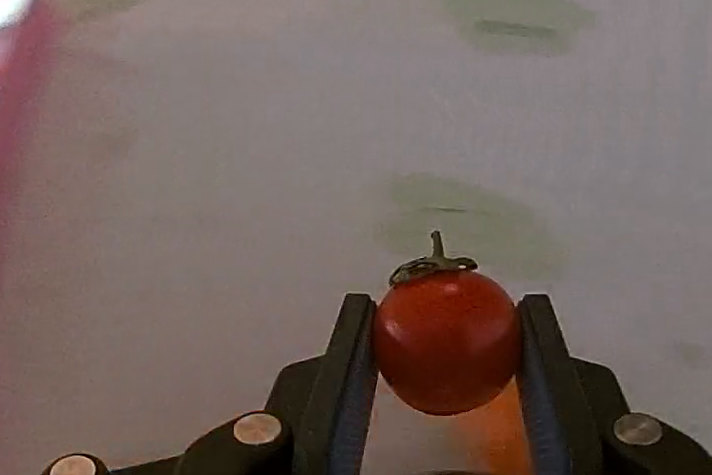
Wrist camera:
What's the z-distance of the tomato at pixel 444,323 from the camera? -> ~10.7 cm
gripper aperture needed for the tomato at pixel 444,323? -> ~2.9 cm
